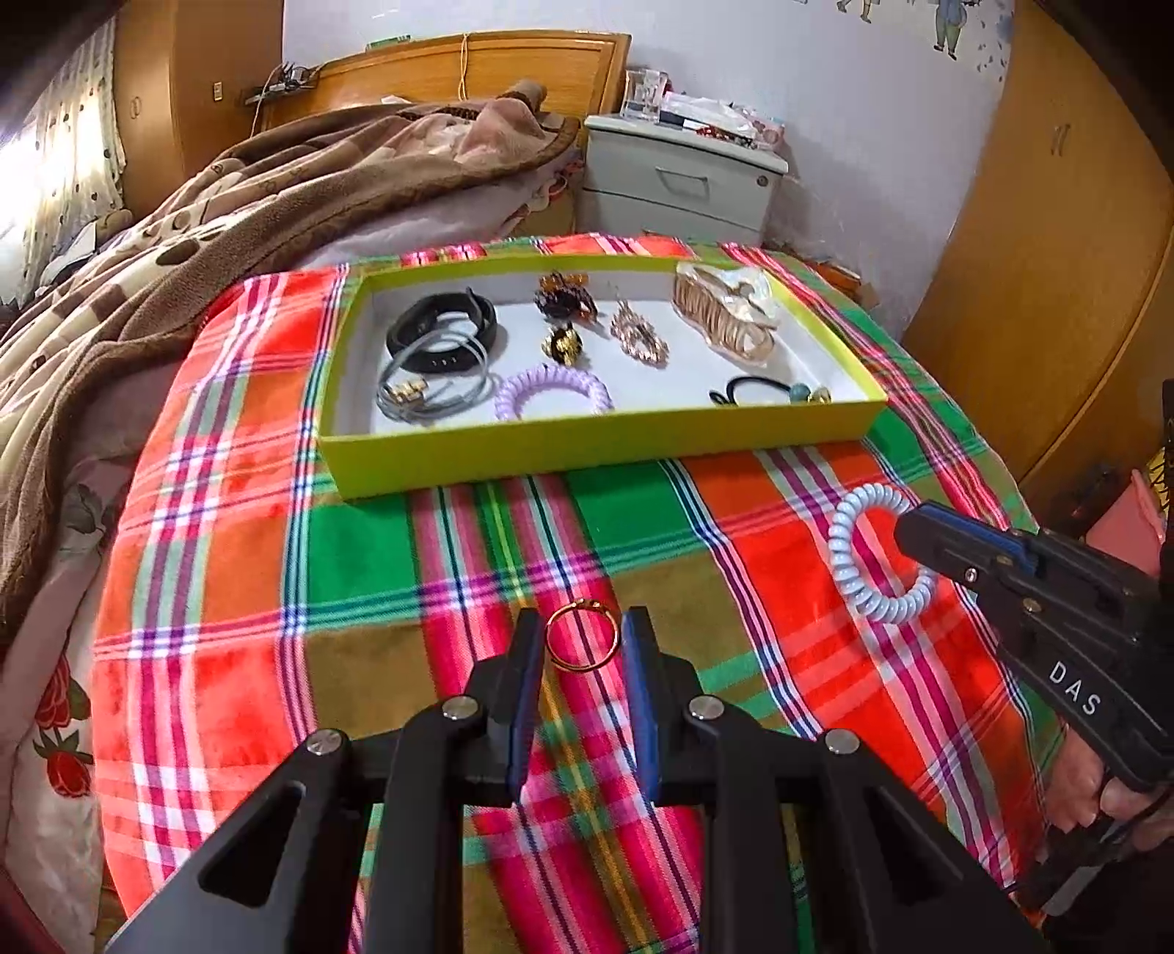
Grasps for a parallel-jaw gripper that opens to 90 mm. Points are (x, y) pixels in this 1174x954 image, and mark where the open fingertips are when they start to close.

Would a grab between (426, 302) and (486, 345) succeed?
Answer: No

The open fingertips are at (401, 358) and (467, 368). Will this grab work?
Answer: No

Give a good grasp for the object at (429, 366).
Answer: [[376, 349], [507, 345]]

